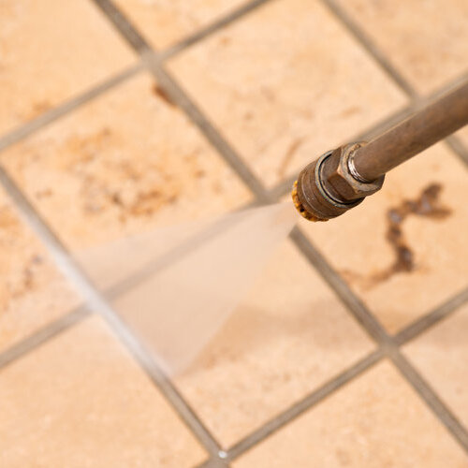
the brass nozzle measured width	3 cm
